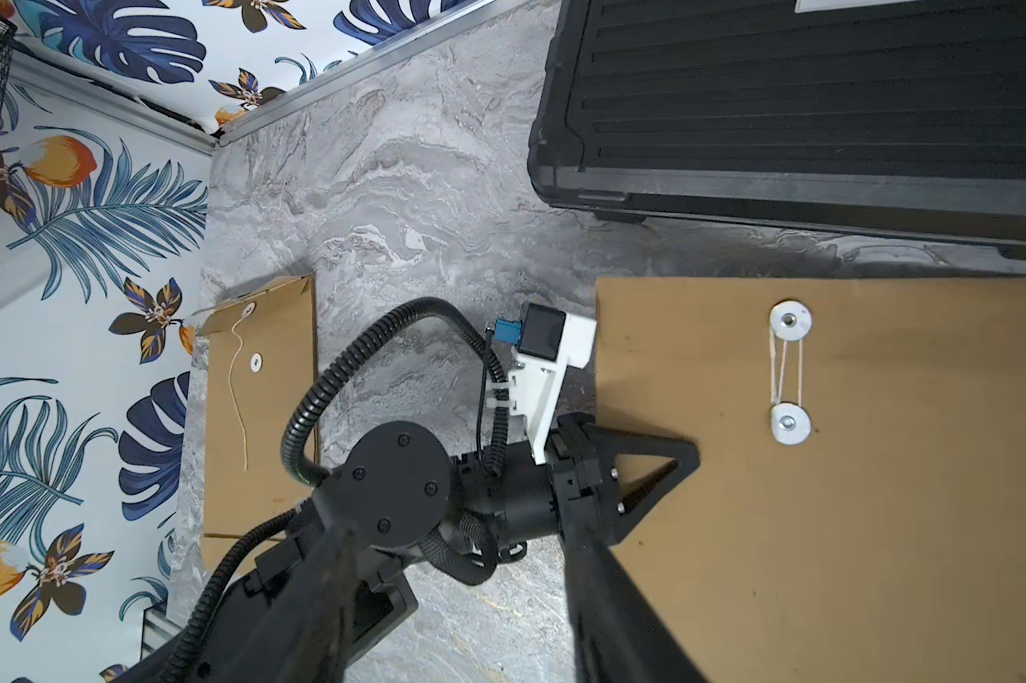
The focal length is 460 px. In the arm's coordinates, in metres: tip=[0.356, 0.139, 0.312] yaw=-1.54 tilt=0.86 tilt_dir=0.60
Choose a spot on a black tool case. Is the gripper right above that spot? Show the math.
Black tool case: at (940, 118)
Going straight down, the gripper lands at: (669, 447)
Gap right in the image ~ 0.153 m
Gap up in the image ~ 0.163 m
Image right, in the arm's axes = (cos(yaw), sin(yaw)) = (cos(-1.54), sin(-1.54)) = (0.031, -1.000)
Image up, in the arm's axes = (-sin(yaw), cos(yaw)) = (1.000, 0.031)
Move = gap right * image right + gap up * image up = 0.153 * (0.031, -1.000) + 0.163 * (1.000, 0.031) = (0.168, -0.148) m
Target = tip + move = (0.356, 0.139) + (0.168, -0.148) = (0.524, -0.009) m
Distance to move = sqrt(0.168**2 + (-0.148)**2) = 0.224 m
Lined up (within 0.02 m)? 0.224 >= 0.02, so no
